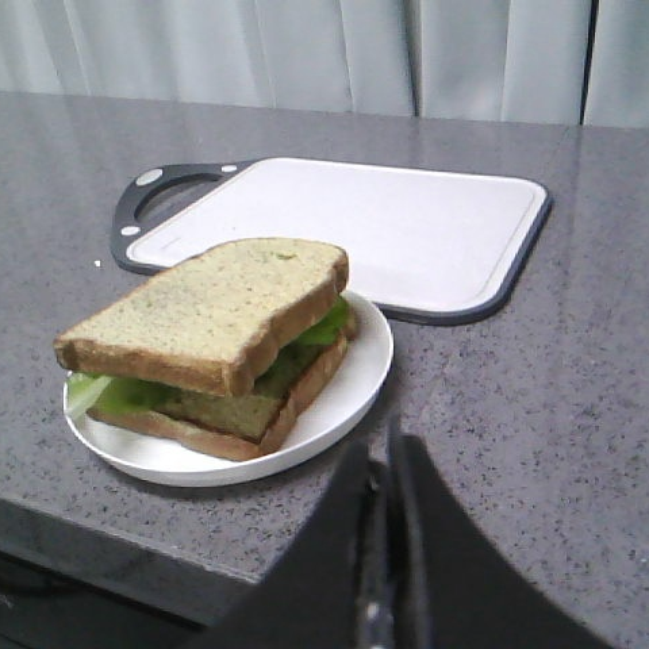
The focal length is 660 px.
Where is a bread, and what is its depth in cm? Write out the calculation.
Location: (206, 325)
Endpoints: (120, 375), (348, 261)
Size in pixels = sqrt((348 - 120)^2 + (375 - 261)^2) = 255 px
Physical size ≈ 13.6 cm
Depth = focal length * physical size / size in pixels = 660 * 13.6 / 255 = 35.2 cm
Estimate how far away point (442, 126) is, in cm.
78.3
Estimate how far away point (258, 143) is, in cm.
77.3
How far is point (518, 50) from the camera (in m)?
0.738
